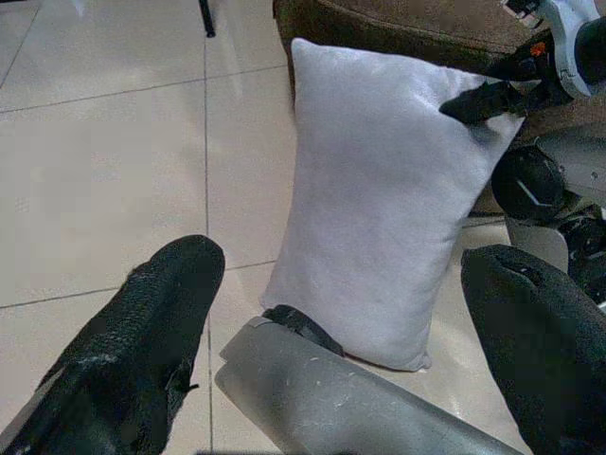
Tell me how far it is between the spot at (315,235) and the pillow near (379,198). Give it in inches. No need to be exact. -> 4
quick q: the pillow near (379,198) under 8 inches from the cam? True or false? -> False
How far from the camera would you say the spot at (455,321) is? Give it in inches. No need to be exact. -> 24
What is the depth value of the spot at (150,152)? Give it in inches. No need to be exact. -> 32
